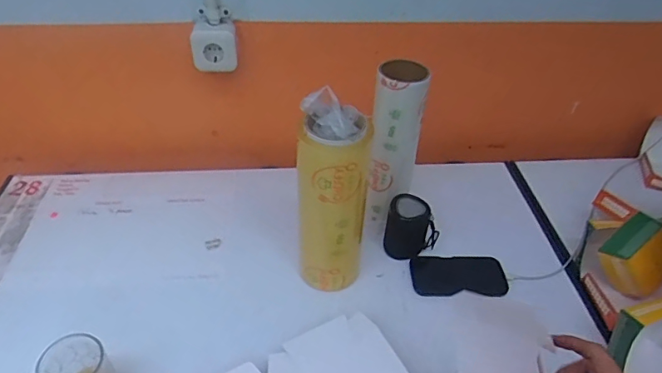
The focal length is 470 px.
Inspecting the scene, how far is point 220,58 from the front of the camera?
0.906 meters

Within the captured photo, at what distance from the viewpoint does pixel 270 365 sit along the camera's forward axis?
0.664 m

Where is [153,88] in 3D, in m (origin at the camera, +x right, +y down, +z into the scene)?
(-0.372, -0.205, 0.980)

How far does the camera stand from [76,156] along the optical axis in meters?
1.070

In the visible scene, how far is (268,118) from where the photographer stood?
1.025m

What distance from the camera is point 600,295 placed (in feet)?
2.665

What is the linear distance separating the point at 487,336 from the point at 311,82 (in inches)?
23.42

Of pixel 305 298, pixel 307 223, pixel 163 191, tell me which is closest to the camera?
pixel 307 223

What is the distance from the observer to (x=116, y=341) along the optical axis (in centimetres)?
75.7

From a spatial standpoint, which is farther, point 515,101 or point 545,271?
point 515,101

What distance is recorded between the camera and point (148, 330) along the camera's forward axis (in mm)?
777

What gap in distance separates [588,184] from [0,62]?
52.15 inches

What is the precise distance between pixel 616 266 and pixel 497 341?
0.811 ft

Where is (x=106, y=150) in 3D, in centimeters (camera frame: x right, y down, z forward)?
(-51.6, -8.3, 107.3)

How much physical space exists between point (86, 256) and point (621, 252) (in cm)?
95.0

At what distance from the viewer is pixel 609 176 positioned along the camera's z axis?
1.141 metres

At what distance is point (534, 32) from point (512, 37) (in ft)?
0.197

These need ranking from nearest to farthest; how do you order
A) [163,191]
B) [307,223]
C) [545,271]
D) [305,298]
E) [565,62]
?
1. [307,223]
2. [305,298]
3. [545,271]
4. [163,191]
5. [565,62]

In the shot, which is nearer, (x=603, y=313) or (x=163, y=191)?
(x=603, y=313)

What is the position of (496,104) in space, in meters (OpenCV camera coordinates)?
(0.406, -0.201, 1.144)

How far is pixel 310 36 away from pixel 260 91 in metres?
0.160

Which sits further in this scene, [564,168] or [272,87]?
[564,168]

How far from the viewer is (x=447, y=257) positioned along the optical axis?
0.883m
